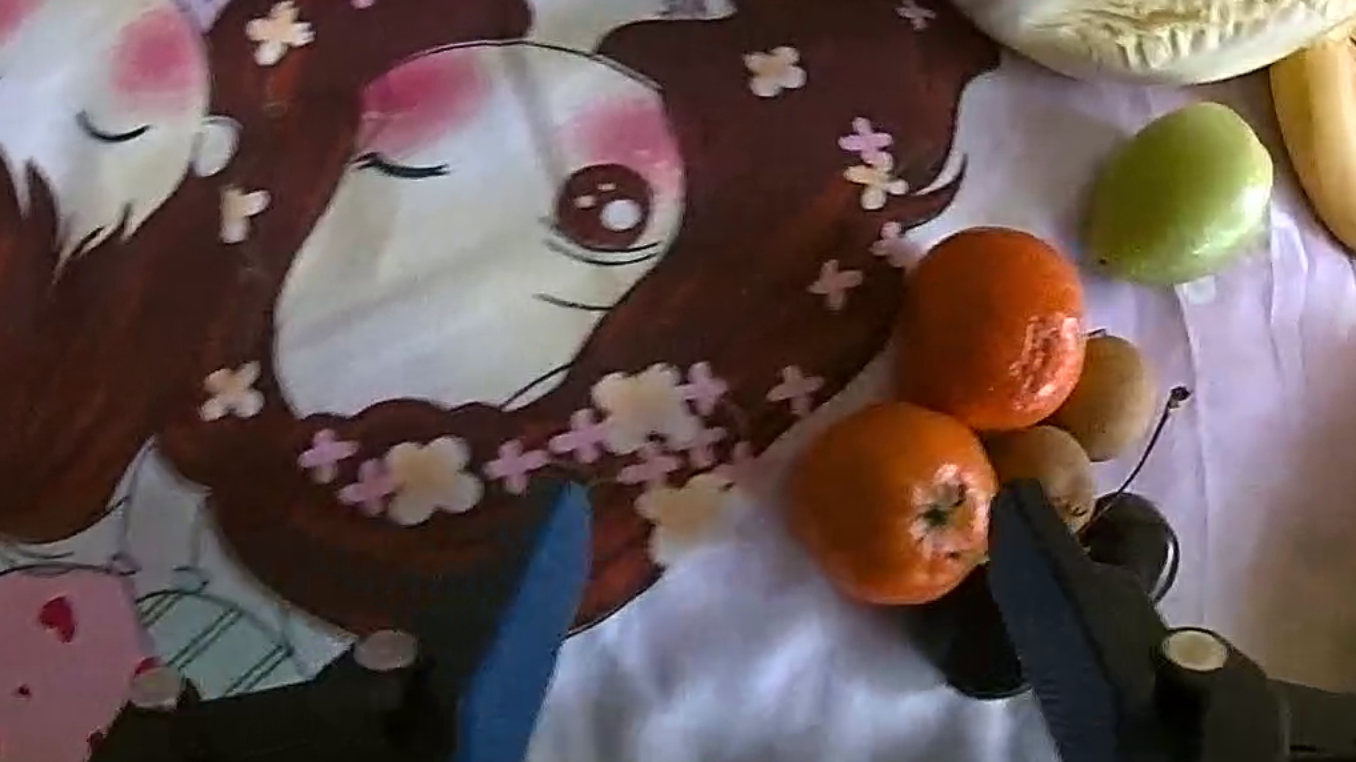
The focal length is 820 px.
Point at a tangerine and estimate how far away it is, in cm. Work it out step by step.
Pixel: (988, 332)
Edge pixels: (974, 428), (1014, 230)
Size in the image = sqrt((1014 - 974)^2 + (428 - 230)^2) = 202 px
True size: about 3.8 cm
Distance = focal length * true size / size in the image = 820 * 3.8 / 202 = 15.4 cm
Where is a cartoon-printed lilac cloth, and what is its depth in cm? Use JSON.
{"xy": [367, 61], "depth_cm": 15.2}
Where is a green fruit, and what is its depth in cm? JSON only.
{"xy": [1182, 193], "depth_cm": 16.8}
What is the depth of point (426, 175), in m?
0.151
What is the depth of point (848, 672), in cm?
14.4
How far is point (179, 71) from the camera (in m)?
0.137
